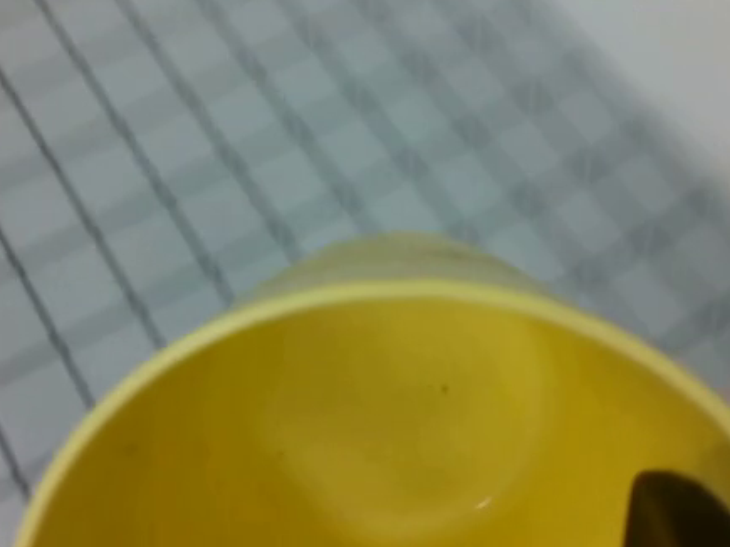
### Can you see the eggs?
no

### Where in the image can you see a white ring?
I can't spot any white ring.

